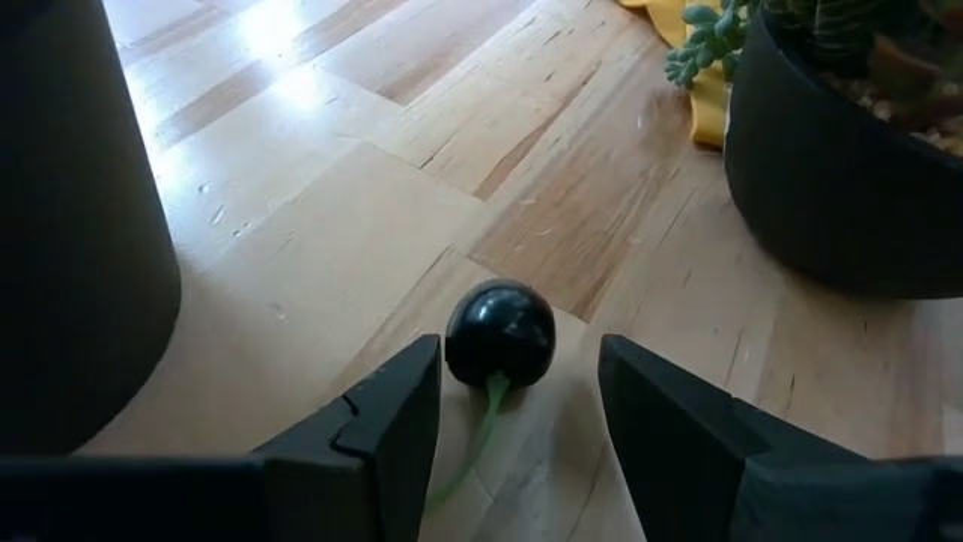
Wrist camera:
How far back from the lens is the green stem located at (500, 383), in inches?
It's roughly 4 in from the lens.
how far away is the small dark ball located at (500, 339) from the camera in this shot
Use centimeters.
It's roughly 11 cm from the lens.
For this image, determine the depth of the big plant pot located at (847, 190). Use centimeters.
It's 11 cm away.
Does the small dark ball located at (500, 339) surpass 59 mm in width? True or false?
False.
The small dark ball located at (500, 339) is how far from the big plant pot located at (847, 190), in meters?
Roughly 0.09 m in a straight line.
